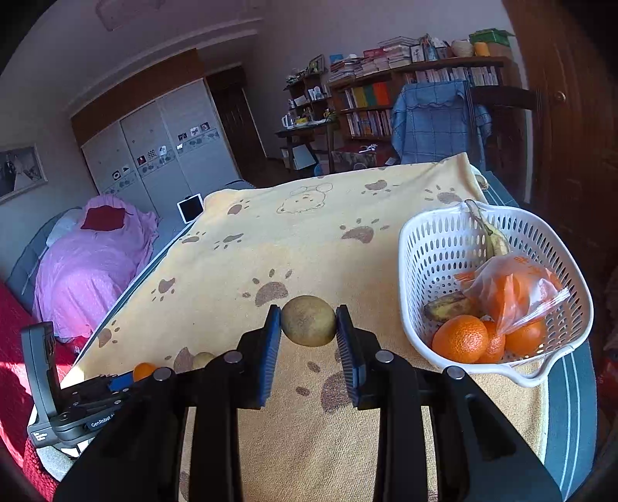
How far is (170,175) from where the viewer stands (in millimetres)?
3248

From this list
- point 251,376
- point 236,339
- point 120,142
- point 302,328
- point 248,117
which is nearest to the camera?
point 251,376

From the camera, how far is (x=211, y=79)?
393.9 centimetres

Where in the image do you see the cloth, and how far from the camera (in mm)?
[294, 239], 370 mm

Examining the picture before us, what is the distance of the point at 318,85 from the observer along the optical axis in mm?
2221

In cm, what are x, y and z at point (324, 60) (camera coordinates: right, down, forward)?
(19.2, -208.8, 193.6)

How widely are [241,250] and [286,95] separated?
3.656 meters

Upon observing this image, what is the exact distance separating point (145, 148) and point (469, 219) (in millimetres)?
4148

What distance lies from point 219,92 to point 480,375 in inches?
242.23

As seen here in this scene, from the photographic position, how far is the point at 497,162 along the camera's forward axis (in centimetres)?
80.7

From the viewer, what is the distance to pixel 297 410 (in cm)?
16.9

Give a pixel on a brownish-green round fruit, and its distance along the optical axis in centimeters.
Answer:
(308, 321), 11.1 centimeters

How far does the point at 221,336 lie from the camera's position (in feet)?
0.856

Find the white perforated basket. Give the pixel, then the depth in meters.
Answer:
(425, 246), 0.221 meters

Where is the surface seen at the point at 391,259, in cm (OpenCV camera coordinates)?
(10.3, 0.7, 27.5)

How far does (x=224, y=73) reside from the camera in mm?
4007

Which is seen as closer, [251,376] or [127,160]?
[251,376]

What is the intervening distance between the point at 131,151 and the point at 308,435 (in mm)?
4213

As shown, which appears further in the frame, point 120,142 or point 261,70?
point 261,70

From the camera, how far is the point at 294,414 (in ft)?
0.547

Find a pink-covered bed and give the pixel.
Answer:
(93, 254)
